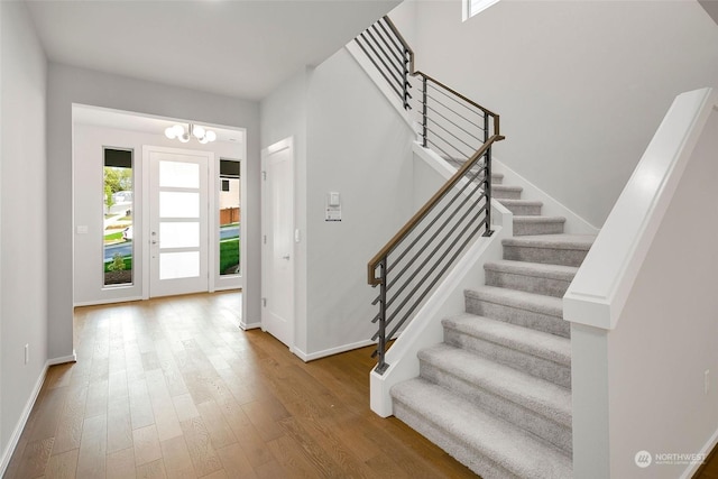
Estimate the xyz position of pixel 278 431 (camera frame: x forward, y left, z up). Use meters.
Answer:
(2.26, 0.50, -1.20)

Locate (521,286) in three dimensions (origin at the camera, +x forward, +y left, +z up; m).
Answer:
(2.69, -1.21, -0.35)

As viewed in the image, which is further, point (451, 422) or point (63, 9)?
point (63, 9)

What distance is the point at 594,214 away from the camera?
3.60 meters

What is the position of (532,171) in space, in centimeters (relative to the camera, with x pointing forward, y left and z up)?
(415, -200, 79)

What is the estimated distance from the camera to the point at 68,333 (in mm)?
3391

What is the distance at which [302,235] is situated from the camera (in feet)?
11.3

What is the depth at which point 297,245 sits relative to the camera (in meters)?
3.54

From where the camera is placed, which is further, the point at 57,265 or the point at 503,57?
the point at 503,57

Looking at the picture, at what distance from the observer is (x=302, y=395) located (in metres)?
2.73

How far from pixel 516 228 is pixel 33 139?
13.1 ft

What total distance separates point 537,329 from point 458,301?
0.60m

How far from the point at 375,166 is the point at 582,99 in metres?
2.21

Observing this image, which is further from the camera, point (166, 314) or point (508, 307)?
point (166, 314)

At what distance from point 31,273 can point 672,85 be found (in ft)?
17.5

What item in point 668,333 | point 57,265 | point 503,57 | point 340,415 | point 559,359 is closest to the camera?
point 668,333

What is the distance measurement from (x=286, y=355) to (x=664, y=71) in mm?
4257

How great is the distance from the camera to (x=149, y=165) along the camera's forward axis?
20.0 feet

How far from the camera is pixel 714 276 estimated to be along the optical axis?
6.58 ft

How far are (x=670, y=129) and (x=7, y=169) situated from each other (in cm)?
353

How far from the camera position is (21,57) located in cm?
238

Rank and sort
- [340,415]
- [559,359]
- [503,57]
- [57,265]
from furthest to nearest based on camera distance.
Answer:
[503,57] → [57,265] → [340,415] → [559,359]

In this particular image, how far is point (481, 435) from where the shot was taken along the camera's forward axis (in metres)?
1.88
